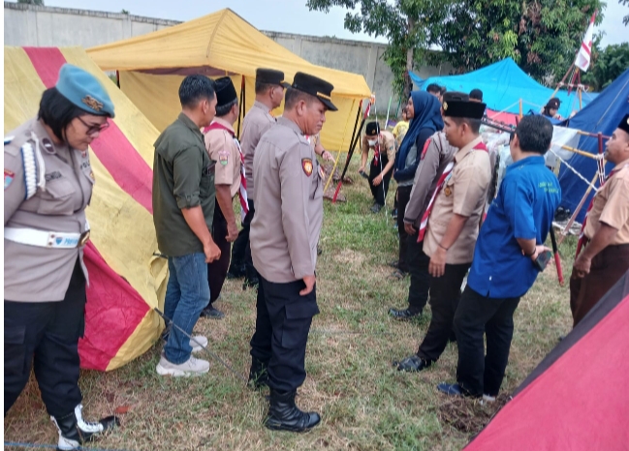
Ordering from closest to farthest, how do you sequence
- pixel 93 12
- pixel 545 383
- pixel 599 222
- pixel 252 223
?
pixel 545 383, pixel 252 223, pixel 599 222, pixel 93 12

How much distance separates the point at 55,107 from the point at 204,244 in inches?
45.2

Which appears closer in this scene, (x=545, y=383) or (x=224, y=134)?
(x=545, y=383)

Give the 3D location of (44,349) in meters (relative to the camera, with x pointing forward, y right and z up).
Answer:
(2.09, -1.17, -0.54)

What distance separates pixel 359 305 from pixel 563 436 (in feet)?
9.56

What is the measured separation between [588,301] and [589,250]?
1.44 ft

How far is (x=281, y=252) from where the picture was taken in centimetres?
239

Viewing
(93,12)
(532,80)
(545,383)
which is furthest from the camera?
(93,12)

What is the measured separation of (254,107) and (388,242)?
2.56 meters

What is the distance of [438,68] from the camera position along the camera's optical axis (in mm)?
17875

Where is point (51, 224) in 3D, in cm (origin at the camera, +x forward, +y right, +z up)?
(188, -102, 1)

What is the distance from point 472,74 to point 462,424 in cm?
1141

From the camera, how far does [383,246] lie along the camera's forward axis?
18.7ft

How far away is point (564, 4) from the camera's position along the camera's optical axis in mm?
15602

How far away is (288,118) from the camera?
238 cm

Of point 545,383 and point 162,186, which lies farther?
point 162,186

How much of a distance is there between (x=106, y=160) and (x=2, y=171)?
201 cm

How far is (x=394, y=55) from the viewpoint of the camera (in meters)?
16.6

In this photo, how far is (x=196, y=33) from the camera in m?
6.97

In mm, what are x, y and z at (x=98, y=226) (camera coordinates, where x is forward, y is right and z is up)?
(3047, -1362, -9)

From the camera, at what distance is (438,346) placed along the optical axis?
3244 mm

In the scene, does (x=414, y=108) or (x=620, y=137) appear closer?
(x=620, y=137)

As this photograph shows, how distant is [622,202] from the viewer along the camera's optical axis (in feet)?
9.03
